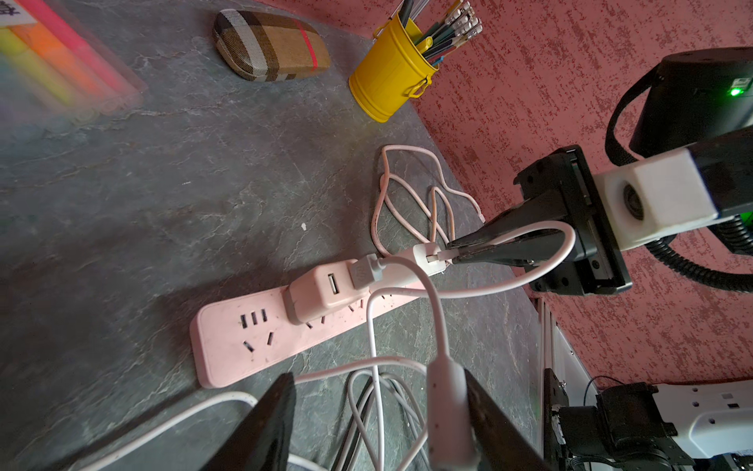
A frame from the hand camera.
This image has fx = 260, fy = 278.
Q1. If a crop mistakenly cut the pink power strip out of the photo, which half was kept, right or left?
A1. right

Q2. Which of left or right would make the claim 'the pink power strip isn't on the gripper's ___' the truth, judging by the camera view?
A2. right

